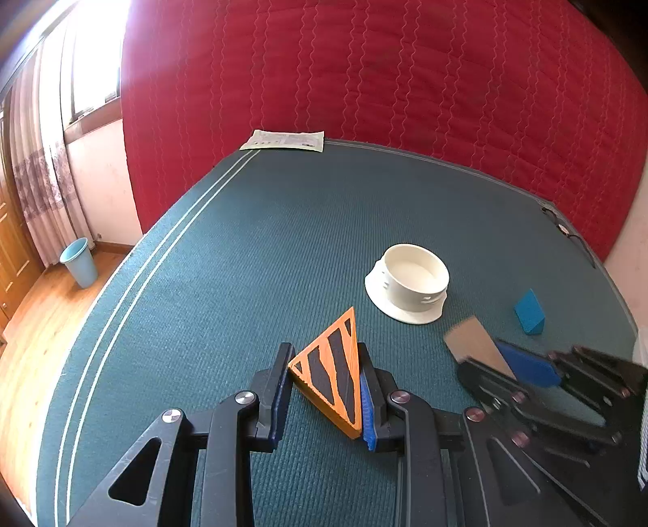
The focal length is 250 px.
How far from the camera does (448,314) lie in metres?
0.171

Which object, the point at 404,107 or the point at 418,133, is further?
the point at 418,133

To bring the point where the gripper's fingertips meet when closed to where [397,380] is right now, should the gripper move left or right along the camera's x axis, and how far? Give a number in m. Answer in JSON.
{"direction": "right", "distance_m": 0.041}

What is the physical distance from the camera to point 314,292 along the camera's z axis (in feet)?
0.571

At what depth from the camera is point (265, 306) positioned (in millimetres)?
162

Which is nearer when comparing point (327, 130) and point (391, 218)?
point (391, 218)

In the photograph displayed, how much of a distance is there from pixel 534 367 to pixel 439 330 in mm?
74

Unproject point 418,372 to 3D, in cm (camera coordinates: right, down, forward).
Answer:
(5.6, 5.2, 13.8)

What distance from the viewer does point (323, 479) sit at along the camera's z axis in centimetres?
9.4

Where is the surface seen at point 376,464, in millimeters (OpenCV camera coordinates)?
(25, 89, 100)

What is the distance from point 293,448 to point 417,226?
232 millimetres

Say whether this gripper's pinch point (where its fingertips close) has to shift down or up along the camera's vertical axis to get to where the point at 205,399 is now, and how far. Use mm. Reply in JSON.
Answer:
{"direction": "down", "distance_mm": 27}

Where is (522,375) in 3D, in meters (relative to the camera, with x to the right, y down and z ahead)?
(0.122, 0.056, 0.113)

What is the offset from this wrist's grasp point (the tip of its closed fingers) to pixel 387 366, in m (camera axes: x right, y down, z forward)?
(0.037, 0.013, 0.010)

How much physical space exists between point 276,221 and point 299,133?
325mm

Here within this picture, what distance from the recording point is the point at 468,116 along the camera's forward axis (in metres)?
0.383

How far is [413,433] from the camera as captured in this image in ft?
0.199

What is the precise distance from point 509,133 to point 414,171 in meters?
0.316

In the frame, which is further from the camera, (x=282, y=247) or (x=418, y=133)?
(x=418, y=133)

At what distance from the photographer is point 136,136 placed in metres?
0.456

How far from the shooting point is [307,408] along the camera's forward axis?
120 millimetres

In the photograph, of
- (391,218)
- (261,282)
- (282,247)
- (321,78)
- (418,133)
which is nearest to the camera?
(261,282)

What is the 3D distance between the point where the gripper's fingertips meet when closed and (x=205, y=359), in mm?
71

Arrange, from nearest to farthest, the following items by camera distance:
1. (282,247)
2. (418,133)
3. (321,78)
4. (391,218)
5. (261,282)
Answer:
(261,282)
(282,247)
(391,218)
(321,78)
(418,133)

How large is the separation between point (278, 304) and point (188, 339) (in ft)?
0.210

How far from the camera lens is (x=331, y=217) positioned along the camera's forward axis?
0.793 feet

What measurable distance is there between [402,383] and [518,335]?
4.71 inches
